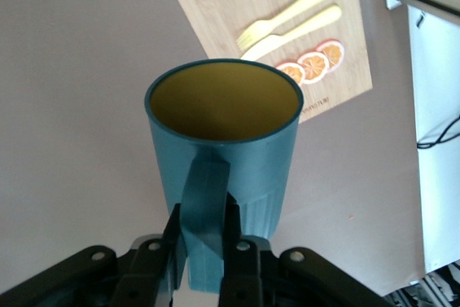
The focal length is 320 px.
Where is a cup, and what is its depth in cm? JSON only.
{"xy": [224, 115], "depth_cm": 19.9}
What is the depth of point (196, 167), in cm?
13.7
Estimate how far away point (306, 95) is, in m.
0.547
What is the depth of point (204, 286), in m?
0.147
